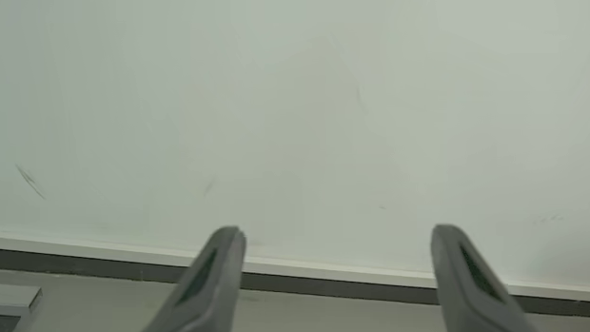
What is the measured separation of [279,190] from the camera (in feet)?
2.387

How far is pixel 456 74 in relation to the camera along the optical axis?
0.647 m

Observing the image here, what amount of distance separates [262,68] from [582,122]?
0.485 metres

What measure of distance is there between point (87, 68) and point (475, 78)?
53.0 centimetres

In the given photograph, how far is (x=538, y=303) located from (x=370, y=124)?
498 millimetres

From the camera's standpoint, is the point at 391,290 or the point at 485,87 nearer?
the point at 485,87

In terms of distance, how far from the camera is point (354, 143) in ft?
2.273

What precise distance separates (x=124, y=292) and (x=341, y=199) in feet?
1.285

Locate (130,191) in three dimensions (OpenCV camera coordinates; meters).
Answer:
(-0.249, 0.041, 0.725)

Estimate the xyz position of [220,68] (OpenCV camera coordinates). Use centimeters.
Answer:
(-9.8, -13.0, 64.2)

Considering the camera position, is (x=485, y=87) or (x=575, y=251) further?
(x=575, y=251)

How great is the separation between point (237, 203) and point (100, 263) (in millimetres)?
257

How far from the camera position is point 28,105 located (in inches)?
26.11

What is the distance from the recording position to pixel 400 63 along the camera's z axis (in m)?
0.640

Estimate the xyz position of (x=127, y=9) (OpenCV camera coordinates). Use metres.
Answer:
(-0.208, -0.196, 0.610)

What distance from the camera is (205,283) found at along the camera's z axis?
0.091 meters

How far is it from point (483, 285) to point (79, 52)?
65.6cm

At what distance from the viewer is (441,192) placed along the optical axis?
0.731 meters

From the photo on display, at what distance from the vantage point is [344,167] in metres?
0.710

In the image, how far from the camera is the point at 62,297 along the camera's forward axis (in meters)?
0.747

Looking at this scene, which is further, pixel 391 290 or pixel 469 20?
pixel 391 290
